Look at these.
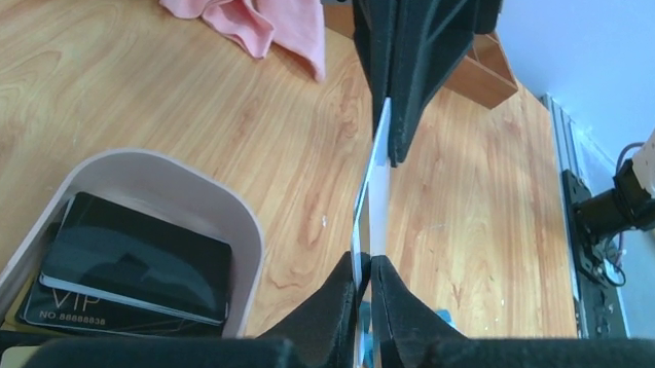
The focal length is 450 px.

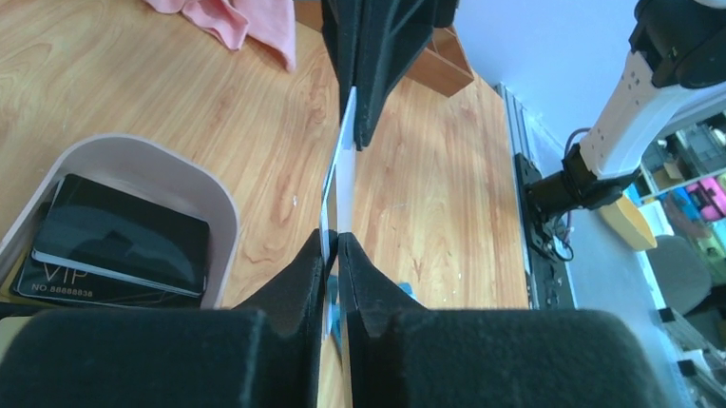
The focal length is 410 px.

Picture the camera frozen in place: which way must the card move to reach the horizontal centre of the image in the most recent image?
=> right
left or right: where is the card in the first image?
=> left
